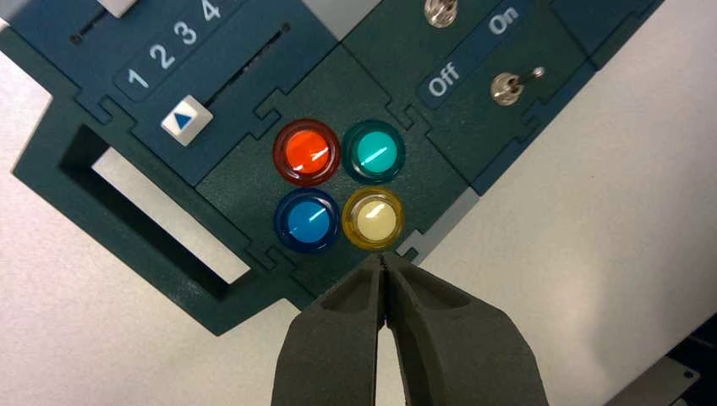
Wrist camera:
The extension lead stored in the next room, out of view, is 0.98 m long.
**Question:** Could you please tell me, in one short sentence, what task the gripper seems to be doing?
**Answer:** The gripper seems to be reaching towards a control panel to operate one of its controls.

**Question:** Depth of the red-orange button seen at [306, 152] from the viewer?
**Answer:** approx. 172 millimeters

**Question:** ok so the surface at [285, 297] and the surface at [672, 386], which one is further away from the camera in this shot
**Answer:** the surface at [672, 386]

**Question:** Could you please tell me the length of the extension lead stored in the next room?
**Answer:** 0.98 m

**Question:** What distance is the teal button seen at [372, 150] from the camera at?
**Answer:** approx. 177 millimeters

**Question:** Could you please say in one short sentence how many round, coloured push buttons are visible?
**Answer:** There are four round, coloured push buttons.

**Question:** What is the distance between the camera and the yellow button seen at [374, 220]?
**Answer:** approx. 181 millimeters

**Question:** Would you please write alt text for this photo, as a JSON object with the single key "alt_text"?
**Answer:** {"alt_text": "A dark gripper above a green and blue panel with colourful round buttons, sliders and toggle switches on a pale surface."}

